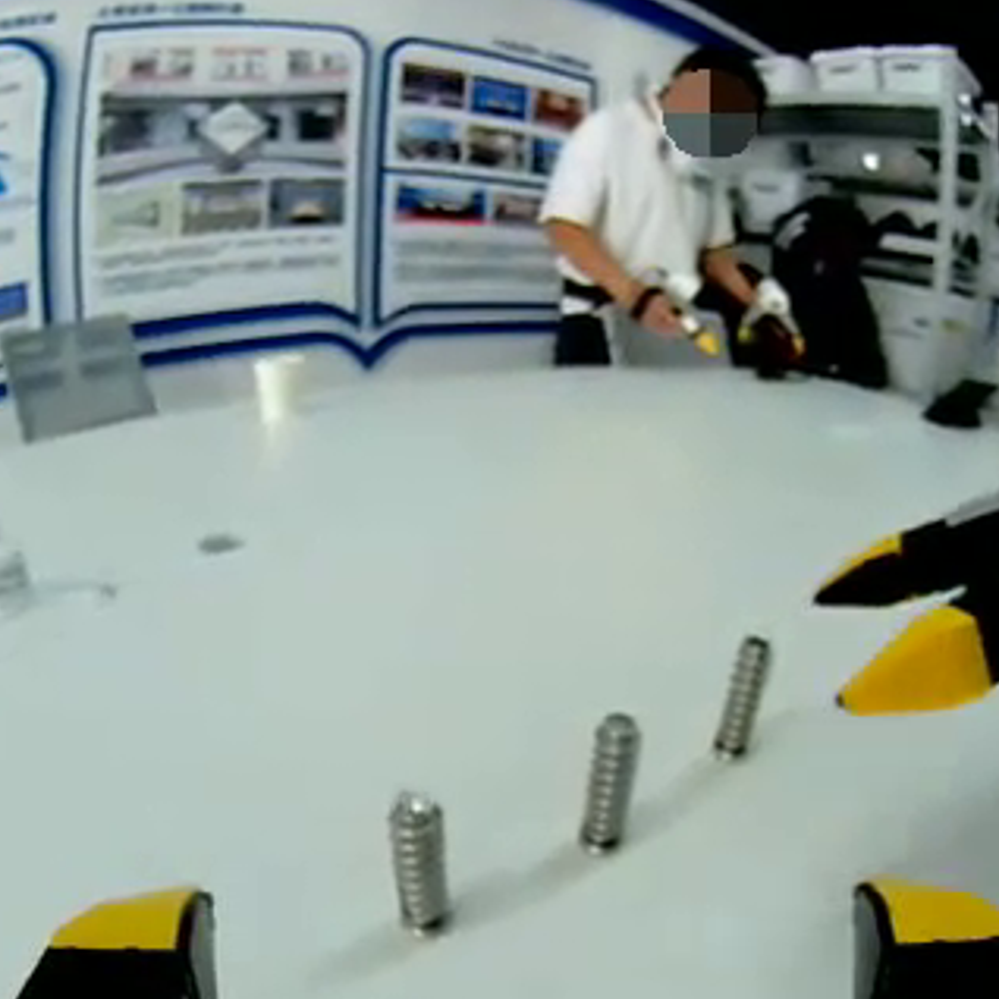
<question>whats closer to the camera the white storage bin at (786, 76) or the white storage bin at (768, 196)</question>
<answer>the white storage bin at (786, 76)</answer>
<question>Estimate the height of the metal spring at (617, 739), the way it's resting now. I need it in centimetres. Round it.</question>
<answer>6 centimetres</answer>
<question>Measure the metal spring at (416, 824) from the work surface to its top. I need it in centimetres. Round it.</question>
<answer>6 centimetres</answer>
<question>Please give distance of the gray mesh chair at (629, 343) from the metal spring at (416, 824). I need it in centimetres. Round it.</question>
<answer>148 centimetres</answer>
